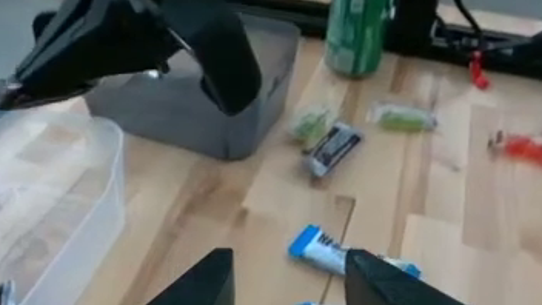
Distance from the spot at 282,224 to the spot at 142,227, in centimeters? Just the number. 11.1
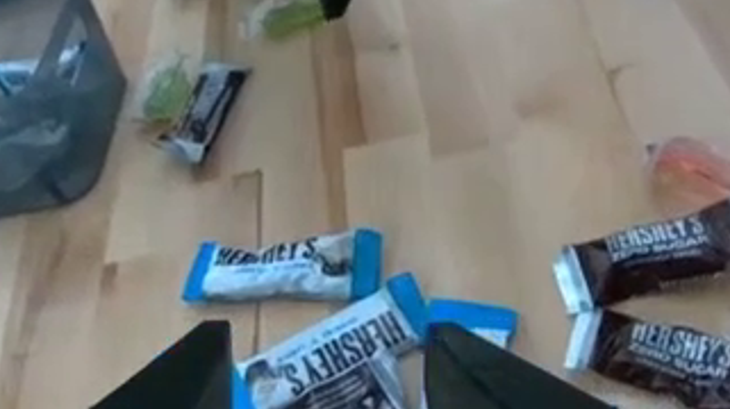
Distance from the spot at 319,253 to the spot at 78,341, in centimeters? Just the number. 12.7
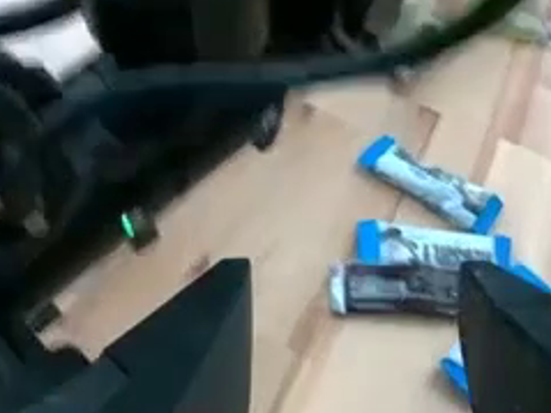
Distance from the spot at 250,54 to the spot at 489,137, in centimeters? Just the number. 34.3
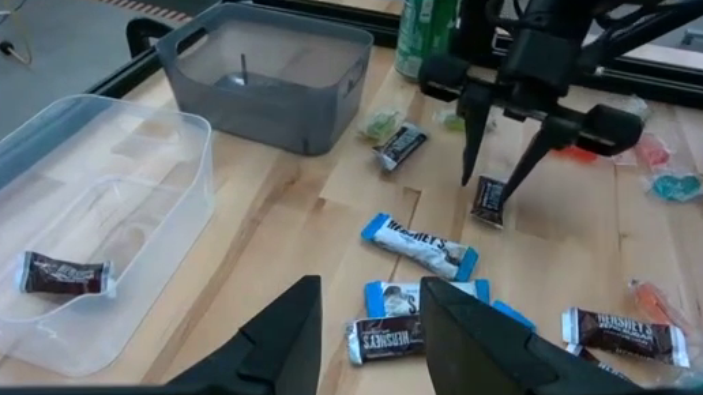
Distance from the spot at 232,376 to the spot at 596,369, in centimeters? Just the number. 5.2
